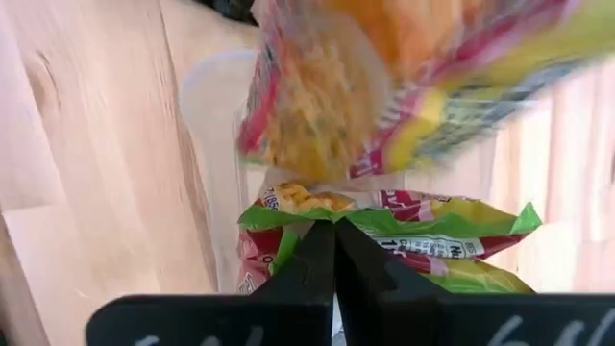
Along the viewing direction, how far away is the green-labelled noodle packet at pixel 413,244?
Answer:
approximately 0.116 m
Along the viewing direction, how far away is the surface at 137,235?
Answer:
approximately 0.223 m
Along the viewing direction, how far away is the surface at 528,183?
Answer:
approximately 0.230 m
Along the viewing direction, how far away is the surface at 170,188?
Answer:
approximately 0.217 m
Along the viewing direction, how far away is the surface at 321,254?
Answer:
approximately 0.076 m
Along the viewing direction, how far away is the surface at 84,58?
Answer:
approximately 0.196 m
